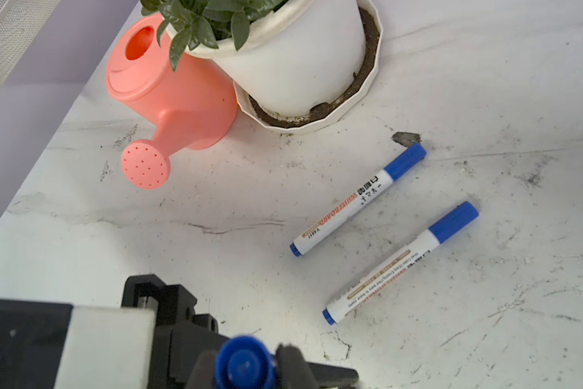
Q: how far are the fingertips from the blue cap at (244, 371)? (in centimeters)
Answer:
2.0 cm away.
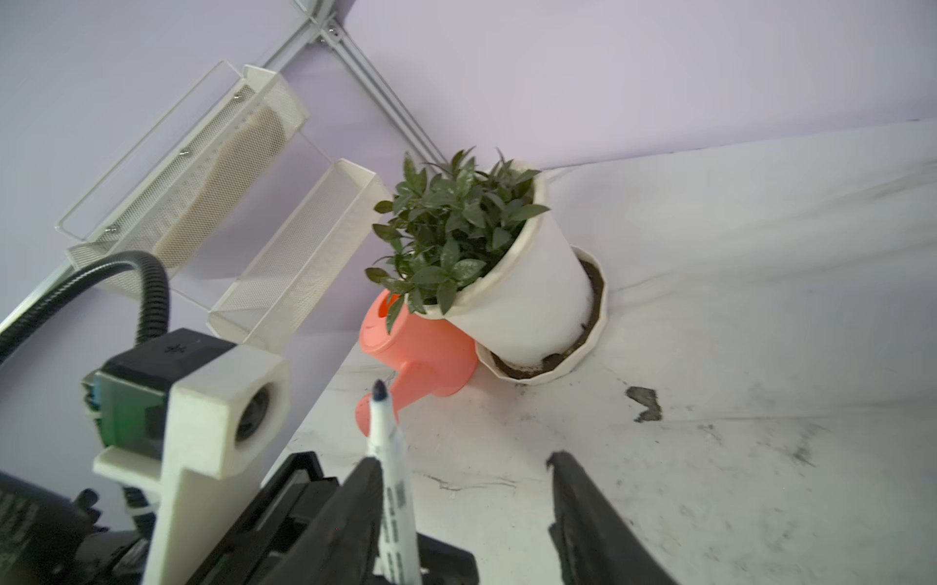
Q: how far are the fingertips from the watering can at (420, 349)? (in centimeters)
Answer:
26.6 cm away.
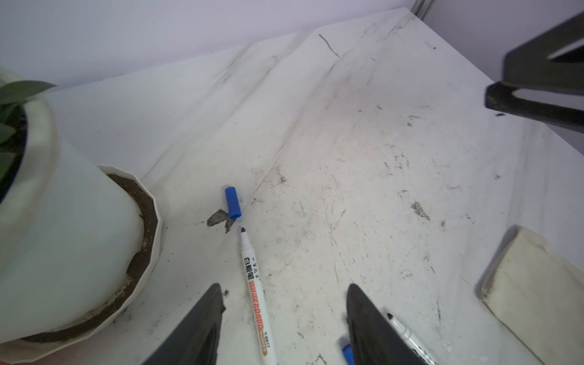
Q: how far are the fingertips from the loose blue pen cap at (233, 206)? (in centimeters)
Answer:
15.6 cm away.
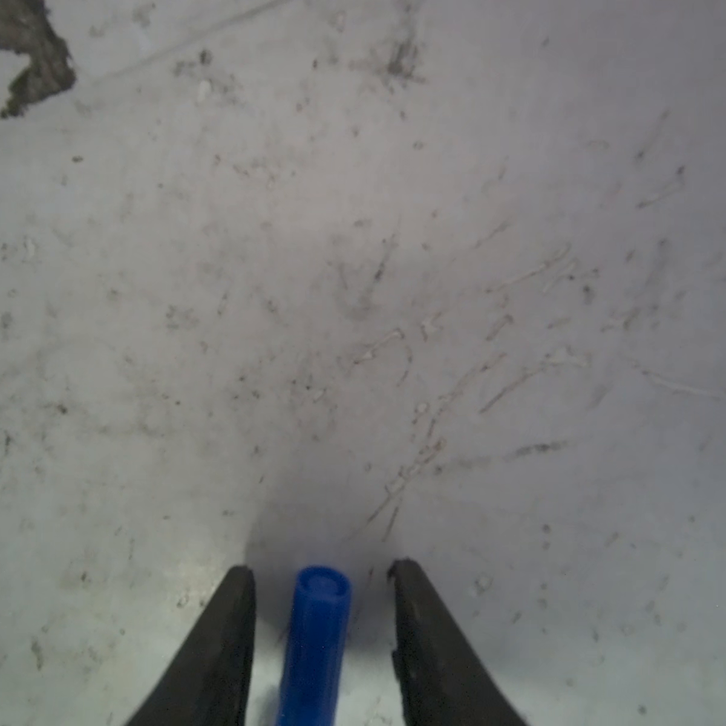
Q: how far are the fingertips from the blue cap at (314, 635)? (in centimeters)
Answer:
0.9 cm away.
